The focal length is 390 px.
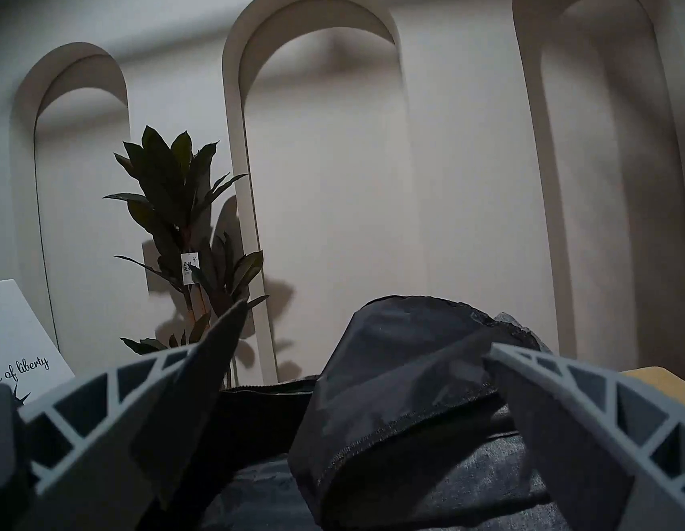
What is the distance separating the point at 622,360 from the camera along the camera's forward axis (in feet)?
5.613

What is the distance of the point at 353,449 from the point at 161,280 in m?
1.778

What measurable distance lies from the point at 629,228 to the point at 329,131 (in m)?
1.482

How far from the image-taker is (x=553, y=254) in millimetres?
1716

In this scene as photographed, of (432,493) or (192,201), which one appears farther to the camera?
(192,201)

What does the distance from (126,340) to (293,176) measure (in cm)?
100.6

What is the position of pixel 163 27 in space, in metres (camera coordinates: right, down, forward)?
(-0.850, -1.103, 1.673)

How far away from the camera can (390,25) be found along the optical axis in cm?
160.7

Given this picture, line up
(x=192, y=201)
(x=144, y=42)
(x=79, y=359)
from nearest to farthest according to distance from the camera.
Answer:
1. (x=192, y=201)
2. (x=144, y=42)
3. (x=79, y=359)

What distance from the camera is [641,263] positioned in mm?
1657

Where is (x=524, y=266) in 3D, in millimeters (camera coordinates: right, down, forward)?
(749, 10, 1562)

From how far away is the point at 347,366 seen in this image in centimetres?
37.2

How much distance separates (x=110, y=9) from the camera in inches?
66.95

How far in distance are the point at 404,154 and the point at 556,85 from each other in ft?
2.581

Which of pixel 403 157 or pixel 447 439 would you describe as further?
pixel 403 157

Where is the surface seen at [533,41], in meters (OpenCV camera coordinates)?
(0.890, -1.042, 1.637)

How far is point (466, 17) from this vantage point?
1.496 meters

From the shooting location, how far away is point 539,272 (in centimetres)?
155.5

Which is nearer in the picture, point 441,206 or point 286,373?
point 441,206

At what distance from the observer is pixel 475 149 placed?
154.7cm

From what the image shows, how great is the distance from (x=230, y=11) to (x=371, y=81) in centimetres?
71.8

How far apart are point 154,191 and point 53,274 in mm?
1158

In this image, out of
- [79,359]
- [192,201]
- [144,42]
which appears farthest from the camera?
[79,359]
